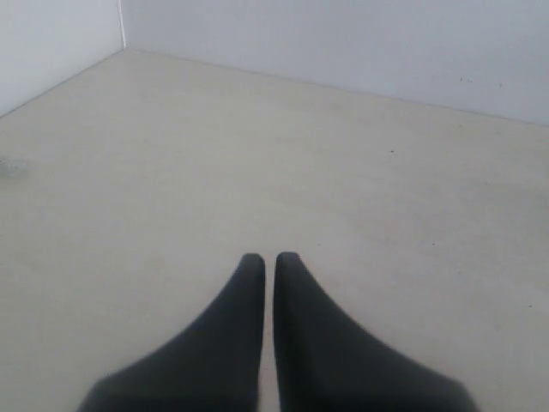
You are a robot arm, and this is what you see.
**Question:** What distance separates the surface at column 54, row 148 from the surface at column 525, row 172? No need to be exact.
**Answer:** Approximately 0.55 m

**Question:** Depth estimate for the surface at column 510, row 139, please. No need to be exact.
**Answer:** Approximately 0.58 m

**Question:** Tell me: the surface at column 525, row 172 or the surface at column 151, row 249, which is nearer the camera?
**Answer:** The surface at column 151, row 249

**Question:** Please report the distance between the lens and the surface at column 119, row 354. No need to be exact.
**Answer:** Approximately 0.28 m

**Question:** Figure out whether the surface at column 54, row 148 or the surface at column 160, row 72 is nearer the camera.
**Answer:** The surface at column 54, row 148

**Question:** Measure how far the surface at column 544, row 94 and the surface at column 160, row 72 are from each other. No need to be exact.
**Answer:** Approximately 0.56 m

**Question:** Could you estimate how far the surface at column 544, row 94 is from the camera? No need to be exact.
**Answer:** Approximately 0.60 m

